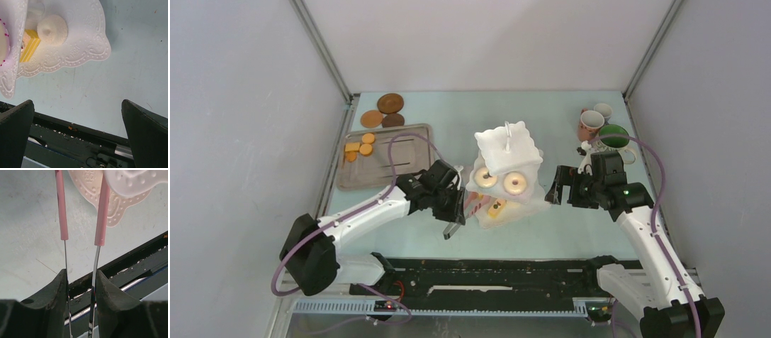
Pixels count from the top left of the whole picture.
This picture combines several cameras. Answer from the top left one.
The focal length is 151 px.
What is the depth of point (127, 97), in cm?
27.9
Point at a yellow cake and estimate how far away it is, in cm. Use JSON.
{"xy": [30, 46], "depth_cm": 29.4}
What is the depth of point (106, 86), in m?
0.289
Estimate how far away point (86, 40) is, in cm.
27.3
